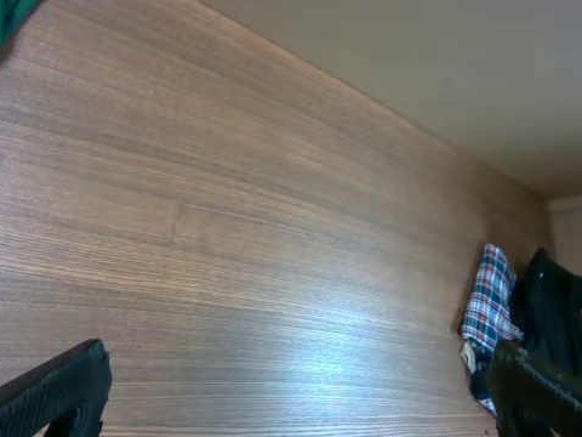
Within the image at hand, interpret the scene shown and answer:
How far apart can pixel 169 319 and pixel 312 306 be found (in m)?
0.182

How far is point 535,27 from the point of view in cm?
49.8

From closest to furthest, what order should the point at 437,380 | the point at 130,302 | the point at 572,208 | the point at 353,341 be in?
the point at 130,302 → the point at 353,341 → the point at 437,380 → the point at 572,208

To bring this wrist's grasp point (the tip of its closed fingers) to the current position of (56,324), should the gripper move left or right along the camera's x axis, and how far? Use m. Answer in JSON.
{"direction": "left", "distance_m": 0.206}

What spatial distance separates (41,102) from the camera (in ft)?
1.256

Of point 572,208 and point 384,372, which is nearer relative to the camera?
point 384,372

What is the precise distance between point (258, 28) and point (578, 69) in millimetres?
470

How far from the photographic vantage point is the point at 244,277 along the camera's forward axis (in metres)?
0.459

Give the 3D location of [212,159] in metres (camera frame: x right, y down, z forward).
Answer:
(-0.093, -0.070, 0.472)

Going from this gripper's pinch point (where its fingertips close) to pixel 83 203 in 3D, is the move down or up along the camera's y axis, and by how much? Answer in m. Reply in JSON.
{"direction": "up", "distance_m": 0.048}

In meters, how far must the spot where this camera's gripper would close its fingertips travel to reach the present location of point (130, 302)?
0.332

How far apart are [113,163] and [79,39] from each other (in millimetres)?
138

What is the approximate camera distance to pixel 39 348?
33.6 cm

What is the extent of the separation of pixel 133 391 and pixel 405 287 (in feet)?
1.350

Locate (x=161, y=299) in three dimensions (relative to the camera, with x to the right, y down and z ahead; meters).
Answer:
(-0.131, 0.082, 0.402)

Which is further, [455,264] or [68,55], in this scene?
[455,264]

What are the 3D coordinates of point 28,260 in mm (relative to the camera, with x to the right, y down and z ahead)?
(-228, 36, 346)

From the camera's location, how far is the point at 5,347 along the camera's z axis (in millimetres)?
323

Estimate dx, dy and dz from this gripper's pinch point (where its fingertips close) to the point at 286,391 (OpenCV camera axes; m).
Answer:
(-0.007, 0.167, 0.360)

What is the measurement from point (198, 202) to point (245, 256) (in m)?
0.084

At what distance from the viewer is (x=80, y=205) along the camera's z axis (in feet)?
1.246

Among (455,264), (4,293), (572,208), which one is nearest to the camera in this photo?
(4,293)

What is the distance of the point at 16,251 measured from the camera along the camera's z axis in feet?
1.125

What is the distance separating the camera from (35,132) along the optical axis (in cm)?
37.3

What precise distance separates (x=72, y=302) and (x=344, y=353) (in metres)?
0.328

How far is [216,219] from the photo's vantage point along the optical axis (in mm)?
457

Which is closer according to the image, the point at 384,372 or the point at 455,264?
the point at 384,372
